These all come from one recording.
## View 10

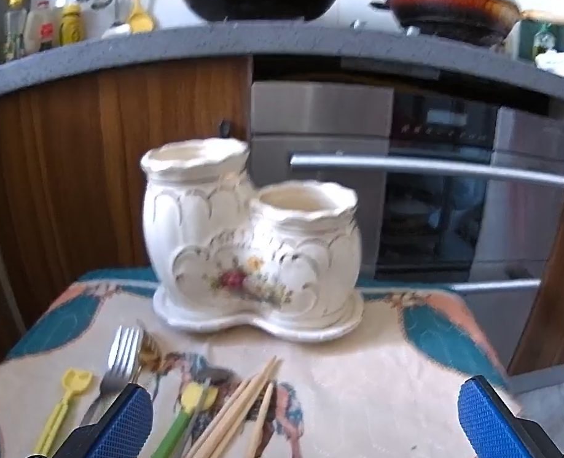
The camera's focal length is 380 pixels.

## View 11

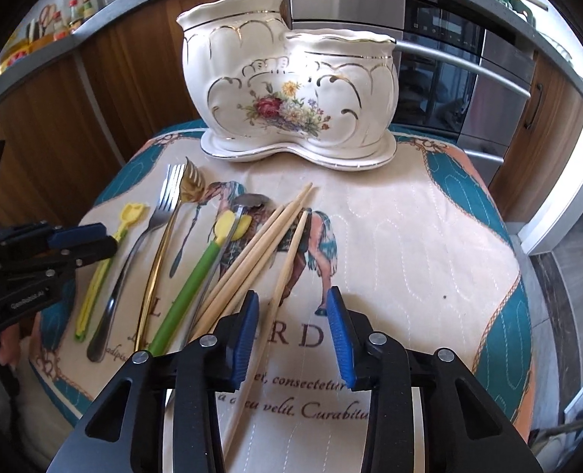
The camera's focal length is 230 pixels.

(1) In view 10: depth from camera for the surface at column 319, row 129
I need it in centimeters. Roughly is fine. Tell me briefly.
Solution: Somewhere near 53 cm.
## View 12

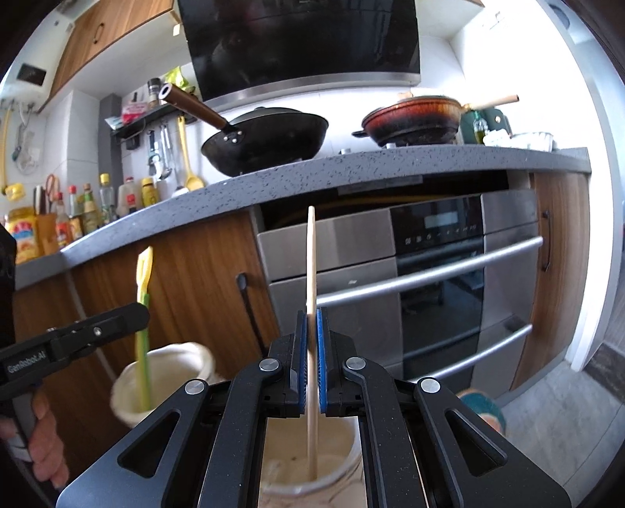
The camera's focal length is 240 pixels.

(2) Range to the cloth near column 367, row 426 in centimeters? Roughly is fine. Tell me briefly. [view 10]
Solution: About 22 cm from the camera.
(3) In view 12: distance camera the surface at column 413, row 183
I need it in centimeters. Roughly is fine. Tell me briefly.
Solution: Estimated at 45 cm.
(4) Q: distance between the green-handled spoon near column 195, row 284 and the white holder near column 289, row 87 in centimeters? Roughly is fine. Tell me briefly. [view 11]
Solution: Around 14 cm.
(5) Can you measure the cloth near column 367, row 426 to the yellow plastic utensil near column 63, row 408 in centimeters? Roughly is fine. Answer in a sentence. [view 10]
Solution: It's about 22 cm.
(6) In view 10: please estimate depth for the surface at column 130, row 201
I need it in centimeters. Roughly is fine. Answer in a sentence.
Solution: That's 54 cm.
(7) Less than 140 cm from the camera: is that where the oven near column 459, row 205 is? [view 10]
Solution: Yes.
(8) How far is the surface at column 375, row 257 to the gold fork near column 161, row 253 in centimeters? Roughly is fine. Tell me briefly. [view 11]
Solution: Straight line: 15 cm.
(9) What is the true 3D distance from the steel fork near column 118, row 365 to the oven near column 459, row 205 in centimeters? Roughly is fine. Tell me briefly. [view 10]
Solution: Around 55 cm.
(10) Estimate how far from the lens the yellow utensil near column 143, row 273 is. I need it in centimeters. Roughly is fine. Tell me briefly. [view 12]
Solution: Roughly 13 cm from the viewpoint.
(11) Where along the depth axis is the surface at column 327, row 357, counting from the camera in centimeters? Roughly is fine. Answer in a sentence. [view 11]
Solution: That's 11 cm.
